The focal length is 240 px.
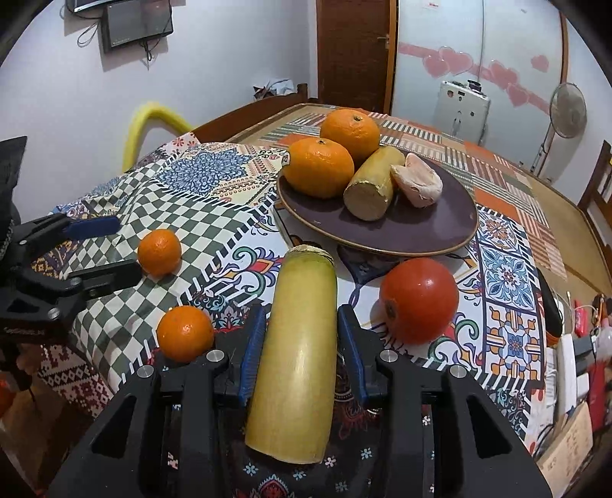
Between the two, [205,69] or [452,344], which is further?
[205,69]

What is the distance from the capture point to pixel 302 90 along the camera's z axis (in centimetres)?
112.5

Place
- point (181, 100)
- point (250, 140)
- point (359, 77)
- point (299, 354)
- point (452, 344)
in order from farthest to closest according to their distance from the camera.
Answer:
point (359, 77)
point (181, 100)
point (250, 140)
point (452, 344)
point (299, 354)

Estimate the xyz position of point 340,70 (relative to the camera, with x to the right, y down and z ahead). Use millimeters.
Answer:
(460, -2038, 2015)

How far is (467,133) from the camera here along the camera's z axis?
113.8 centimetres

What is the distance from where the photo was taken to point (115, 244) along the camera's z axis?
18.9 cm

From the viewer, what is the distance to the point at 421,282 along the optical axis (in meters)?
0.109

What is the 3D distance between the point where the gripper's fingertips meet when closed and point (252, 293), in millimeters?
43

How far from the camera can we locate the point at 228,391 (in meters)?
0.064

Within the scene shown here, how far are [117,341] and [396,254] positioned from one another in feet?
0.662

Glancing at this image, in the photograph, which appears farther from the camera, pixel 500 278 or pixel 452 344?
pixel 500 278

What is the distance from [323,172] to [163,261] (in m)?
0.139

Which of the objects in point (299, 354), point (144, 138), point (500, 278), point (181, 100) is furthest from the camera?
point (181, 100)

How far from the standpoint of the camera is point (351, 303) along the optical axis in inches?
5.82

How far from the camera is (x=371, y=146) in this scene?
0.222m

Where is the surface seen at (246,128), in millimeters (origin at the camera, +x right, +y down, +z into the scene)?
(-222, -529, 882)

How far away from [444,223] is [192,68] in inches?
62.90

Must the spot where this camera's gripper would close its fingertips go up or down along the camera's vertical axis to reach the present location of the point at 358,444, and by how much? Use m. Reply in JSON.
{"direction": "down", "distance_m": 0.060}

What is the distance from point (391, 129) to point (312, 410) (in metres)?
1.095

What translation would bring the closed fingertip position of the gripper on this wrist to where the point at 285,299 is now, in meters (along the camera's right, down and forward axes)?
(-0.008, -0.014, -0.015)

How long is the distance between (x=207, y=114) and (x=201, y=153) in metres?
1.332

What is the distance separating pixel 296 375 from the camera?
84 millimetres

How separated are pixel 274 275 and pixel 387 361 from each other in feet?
0.352

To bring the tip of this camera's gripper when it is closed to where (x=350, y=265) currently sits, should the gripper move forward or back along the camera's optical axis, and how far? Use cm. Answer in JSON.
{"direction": "forward", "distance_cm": 4.0}

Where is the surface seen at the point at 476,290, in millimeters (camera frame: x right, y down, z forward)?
(141, 29, 147)

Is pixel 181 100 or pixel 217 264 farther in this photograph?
pixel 181 100
